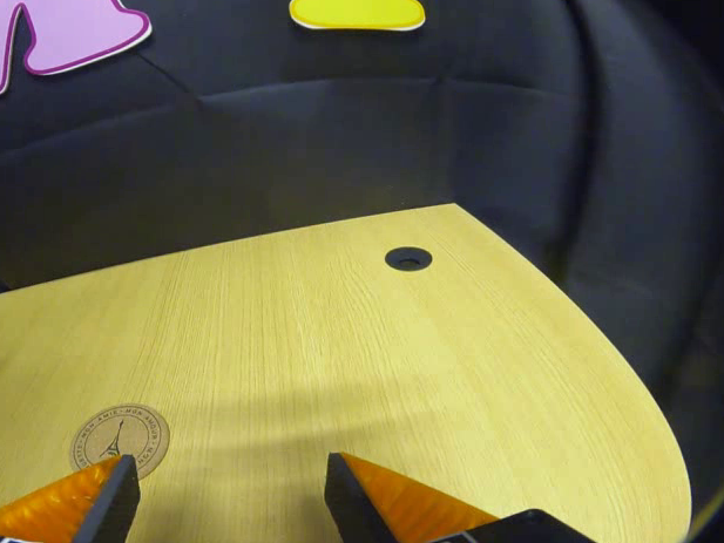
What is the depth value of the point at <245, 533>?
About 16.8 cm
Relative to the camera, is the point at <248, 65> farther off than the point at <399, 460>? (yes/no)
Yes
Compare the depth of the point at <191, 343> and the point at <161, 153>; which is closer to the camera?
The point at <191, 343>
So how far away from us is the point at <472, 474> in this picture?
About 21.0 cm
Is the point at <196, 170> more than 20 cm from where the picture was taken? (yes/no)
Yes
